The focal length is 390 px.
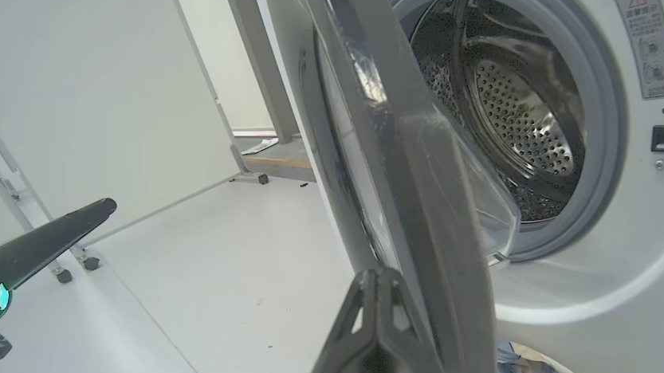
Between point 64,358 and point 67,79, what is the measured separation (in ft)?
3.959

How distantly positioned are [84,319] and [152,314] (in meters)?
0.295

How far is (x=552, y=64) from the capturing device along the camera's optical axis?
1.170 feet

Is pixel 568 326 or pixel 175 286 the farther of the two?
pixel 175 286

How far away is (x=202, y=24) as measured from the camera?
2.244m

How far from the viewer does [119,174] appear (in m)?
2.045

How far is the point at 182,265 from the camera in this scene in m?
1.603

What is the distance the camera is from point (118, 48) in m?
1.955

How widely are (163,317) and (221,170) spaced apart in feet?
3.973

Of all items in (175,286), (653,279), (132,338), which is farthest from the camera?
(175,286)

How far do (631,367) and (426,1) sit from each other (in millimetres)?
447

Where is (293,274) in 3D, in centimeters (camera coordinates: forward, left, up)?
(128.7, 12.8, -29.1)

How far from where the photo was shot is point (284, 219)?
1.759 meters

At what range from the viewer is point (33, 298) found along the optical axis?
1.736 meters

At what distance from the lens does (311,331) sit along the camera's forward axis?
3.238ft

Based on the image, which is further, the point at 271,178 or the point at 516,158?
the point at 271,178

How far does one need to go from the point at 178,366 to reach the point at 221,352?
117mm

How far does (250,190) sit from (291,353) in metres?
1.479

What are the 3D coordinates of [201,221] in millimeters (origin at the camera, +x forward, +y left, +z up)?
(2059, 659, -182)

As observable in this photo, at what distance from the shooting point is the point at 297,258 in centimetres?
137.5

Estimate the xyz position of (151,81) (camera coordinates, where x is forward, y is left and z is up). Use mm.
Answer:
(2073, 875, 504)

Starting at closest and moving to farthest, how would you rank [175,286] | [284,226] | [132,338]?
[132,338] → [175,286] → [284,226]
